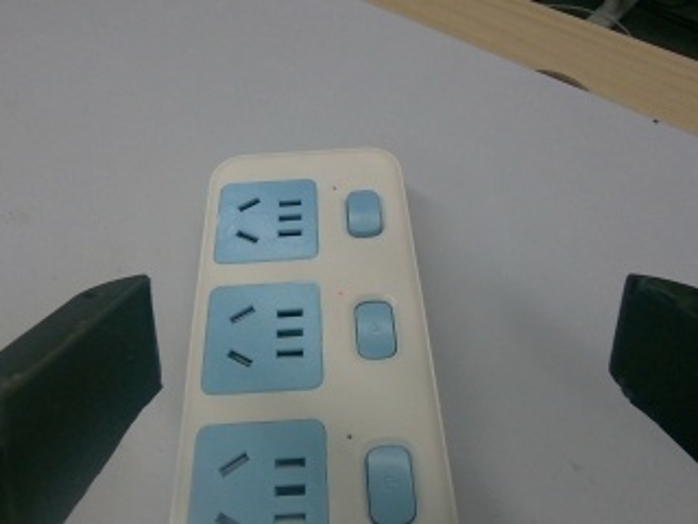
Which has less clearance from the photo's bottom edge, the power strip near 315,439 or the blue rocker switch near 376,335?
The power strip.
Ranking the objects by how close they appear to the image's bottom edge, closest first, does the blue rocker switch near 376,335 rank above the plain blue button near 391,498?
No.
